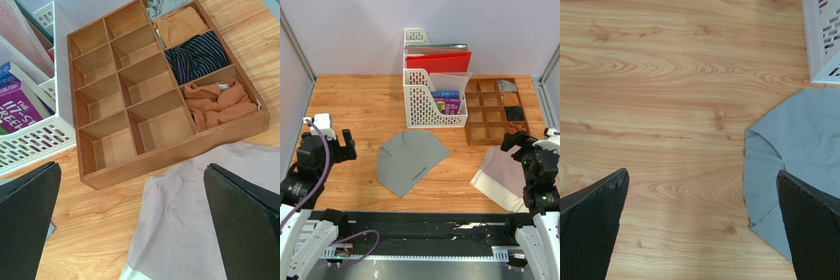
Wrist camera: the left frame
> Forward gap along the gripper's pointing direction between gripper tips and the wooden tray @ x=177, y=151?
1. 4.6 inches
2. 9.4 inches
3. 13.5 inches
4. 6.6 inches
1.
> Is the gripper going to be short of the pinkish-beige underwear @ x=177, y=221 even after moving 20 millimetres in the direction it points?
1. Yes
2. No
1.
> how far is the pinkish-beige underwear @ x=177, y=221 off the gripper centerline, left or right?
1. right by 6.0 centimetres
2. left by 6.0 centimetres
1.
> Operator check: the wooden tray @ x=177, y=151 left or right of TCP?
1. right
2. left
1.
